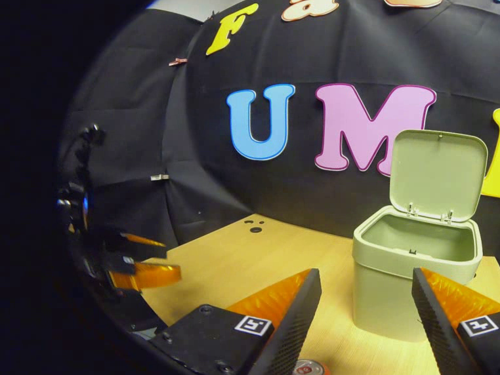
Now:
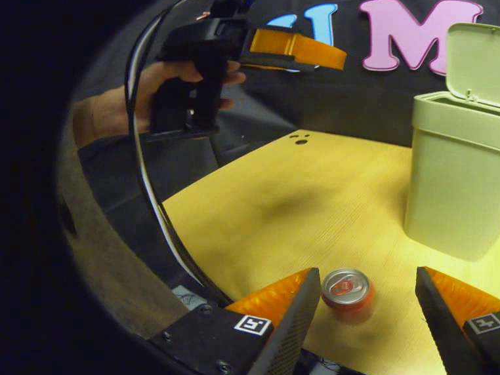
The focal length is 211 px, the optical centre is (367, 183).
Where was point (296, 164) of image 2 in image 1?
[253, 253]
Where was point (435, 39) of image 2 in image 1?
[384, 138]
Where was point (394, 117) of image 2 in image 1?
[343, 213]
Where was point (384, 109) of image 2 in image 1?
[334, 204]
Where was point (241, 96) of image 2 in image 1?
[199, 170]
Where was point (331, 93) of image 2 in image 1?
[284, 185]
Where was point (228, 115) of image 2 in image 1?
[187, 188]
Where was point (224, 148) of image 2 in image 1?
[182, 221]
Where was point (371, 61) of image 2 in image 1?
[322, 160]
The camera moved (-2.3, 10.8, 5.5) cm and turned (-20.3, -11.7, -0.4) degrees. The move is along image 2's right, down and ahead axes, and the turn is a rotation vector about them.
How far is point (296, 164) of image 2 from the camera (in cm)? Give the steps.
Match in image 1: (253, 253)
Lens distortion: too large to triangulate
Depth by eye ≈ 64.3 cm
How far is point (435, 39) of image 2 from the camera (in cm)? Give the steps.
Match in image 1: (384, 138)
Lens distortion: too large to triangulate
Depth by eye ≈ 42.0 cm
